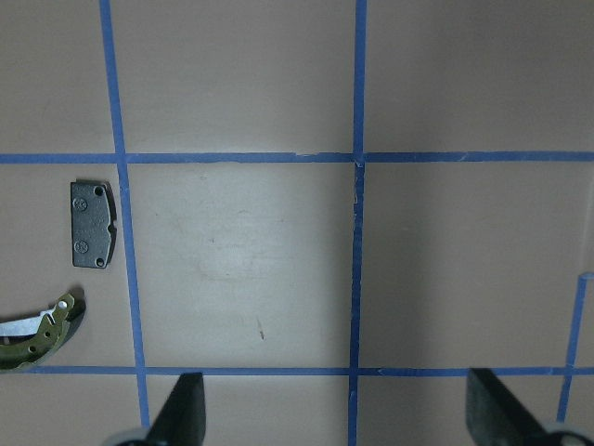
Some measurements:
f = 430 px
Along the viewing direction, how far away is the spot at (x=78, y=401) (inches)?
Close to 19.6 inches.
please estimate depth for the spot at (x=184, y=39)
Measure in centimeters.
Looks like 40.8 centimeters.
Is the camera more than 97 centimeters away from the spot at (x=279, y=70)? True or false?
false
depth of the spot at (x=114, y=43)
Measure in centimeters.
Looks like 40.9 centimeters.
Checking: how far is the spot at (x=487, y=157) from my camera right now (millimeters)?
Looks like 428 millimeters.
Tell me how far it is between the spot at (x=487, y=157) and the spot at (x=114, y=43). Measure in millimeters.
379 millimeters or so.
